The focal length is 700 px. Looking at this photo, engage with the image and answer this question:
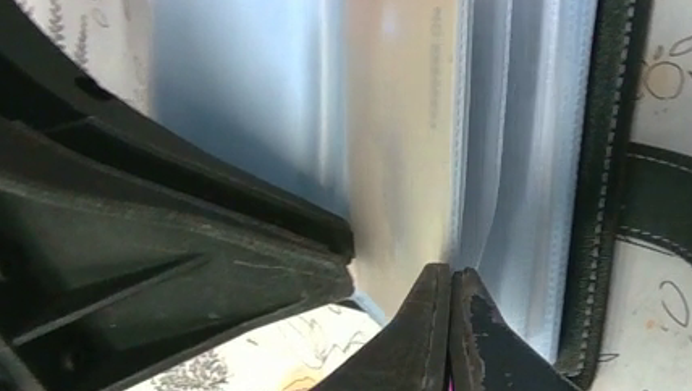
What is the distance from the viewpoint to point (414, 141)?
0.527ft

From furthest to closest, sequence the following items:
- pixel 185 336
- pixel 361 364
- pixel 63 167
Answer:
pixel 185 336 > pixel 63 167 > pixel 361 364

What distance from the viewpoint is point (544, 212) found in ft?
0.505

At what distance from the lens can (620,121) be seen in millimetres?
147

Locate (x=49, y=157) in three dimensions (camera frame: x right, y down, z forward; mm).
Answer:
(-64, -8, 166)

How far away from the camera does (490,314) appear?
0.356 ft

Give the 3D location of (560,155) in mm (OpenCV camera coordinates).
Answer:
(48, -9, 150)

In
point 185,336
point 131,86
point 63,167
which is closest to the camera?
point 63,167

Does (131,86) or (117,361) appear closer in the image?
(117,361)

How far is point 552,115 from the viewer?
14.8 cm

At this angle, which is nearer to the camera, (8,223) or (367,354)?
(367,354)

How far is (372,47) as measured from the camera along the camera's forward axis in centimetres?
17.1

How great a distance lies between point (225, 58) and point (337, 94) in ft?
0.131

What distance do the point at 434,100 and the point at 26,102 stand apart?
100 mm

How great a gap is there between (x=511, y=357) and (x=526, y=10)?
82 mm

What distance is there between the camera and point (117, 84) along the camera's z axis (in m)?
0.273

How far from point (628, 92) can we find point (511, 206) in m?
0.036

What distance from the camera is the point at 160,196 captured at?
0.564 ft

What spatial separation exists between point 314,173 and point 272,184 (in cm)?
1.5

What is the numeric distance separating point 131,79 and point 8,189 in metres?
0.115

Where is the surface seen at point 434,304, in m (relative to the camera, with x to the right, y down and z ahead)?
(0.015, 0.018, 0.114)

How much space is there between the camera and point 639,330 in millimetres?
154

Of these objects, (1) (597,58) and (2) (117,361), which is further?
(2) (117,361)
